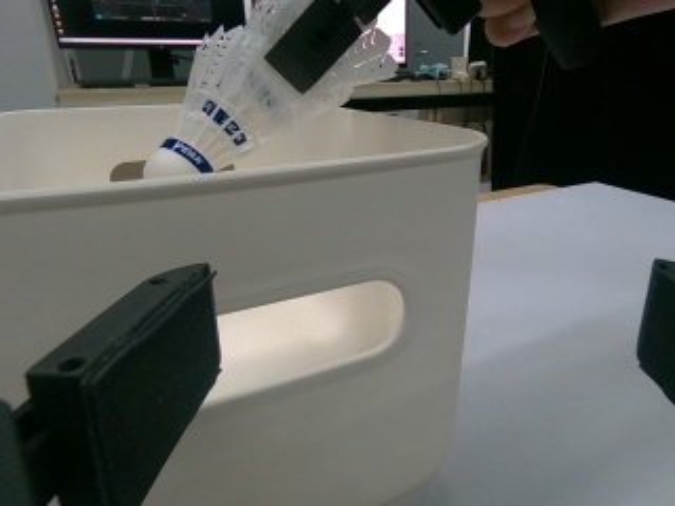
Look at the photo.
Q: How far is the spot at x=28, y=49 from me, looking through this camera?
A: I'd estimate 117.5 centimeters.
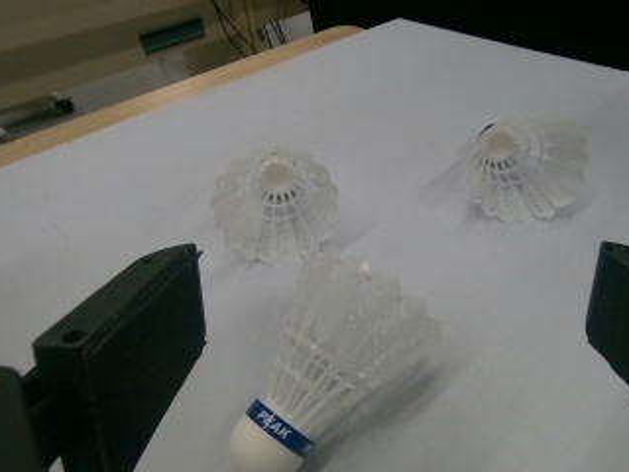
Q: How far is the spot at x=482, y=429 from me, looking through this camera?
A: I'd estimate 15.4 centimeters.
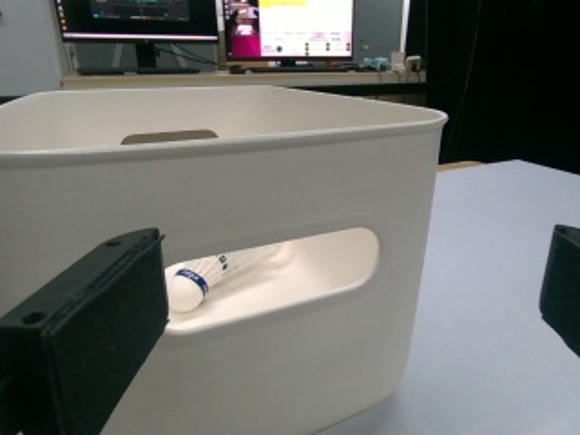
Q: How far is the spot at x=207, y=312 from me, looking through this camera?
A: I'd estimate 27.7 centimeters.
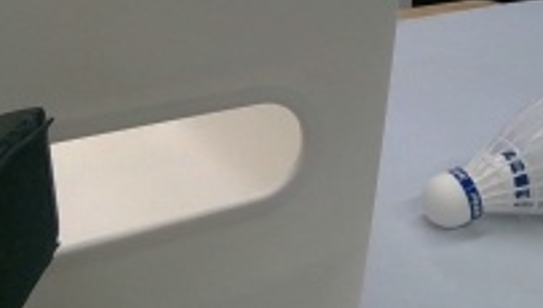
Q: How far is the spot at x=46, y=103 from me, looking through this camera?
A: I'd estimate 11.4 centimeters.
